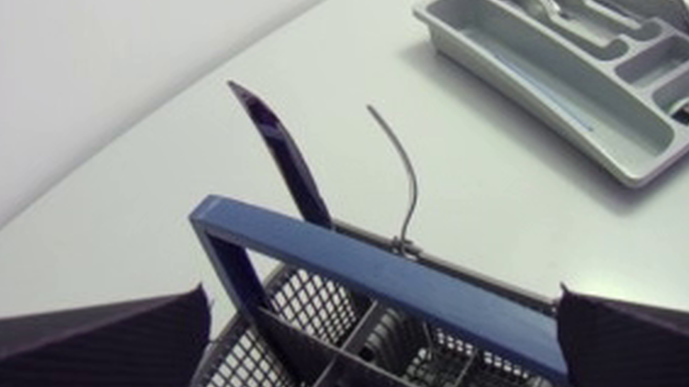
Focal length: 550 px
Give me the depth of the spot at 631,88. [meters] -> Approx. 0.482 m.
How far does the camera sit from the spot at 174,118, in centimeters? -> Approx. 69.2 cm.
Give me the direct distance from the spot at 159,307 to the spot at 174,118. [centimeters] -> Approx. 64.8 cm.
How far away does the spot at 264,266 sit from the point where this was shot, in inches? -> Approx. 19.2 in.
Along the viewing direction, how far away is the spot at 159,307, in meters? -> Approx. 0.084 m.
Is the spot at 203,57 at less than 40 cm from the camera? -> No.
